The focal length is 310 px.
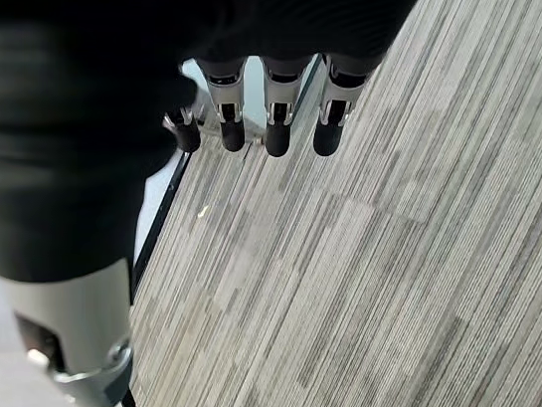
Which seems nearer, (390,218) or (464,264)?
(464,264)

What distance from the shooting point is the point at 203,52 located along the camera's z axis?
0.226ft

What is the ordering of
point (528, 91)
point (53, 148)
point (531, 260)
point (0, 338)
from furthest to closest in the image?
point (0, 338) > point (528, 91) > point (531, 260) > point (53, 148)

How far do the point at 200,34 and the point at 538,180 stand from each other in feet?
1.966

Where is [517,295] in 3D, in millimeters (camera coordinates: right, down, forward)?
(361, 135, 475)

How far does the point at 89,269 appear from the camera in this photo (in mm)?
62

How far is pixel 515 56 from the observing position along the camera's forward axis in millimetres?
566

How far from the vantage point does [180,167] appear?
1.257 meters

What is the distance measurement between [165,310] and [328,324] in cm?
70.4

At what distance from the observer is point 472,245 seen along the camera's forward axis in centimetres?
53.1

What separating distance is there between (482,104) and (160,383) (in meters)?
1.188

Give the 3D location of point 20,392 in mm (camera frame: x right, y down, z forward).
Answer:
(-815, 614, 941)

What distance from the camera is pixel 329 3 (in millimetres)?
74

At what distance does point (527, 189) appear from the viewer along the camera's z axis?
503mm

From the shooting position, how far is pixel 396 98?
0.701 metres

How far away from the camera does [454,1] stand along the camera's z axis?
669 mm

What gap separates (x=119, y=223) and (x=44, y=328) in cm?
2.8

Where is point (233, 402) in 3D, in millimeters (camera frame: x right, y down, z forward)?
(-100, 524, 796)

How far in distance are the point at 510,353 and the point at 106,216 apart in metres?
0.592

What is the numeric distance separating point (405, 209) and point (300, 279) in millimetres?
280

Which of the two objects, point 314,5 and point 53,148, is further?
point 314,5

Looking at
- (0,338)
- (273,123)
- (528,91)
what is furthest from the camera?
(0,338)

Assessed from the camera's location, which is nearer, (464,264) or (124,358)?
(124,358)
